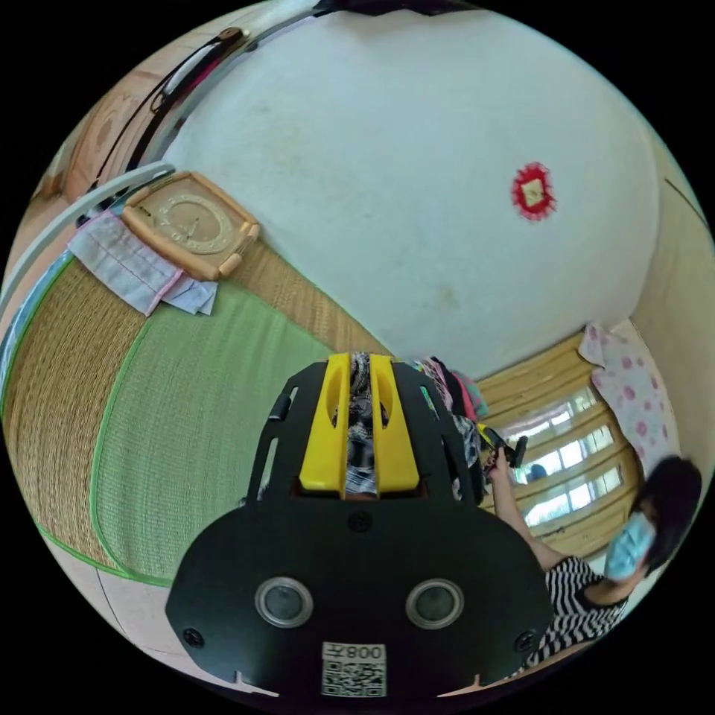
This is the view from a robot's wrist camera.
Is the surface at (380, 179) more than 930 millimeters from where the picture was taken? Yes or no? No
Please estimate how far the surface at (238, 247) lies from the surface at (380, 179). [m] 0.479 meters
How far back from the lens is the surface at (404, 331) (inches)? 44.1 inches
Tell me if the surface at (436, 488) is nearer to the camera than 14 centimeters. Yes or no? Yes
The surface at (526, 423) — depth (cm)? 130.4 centimeters
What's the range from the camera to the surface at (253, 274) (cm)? 57.2 centimeters
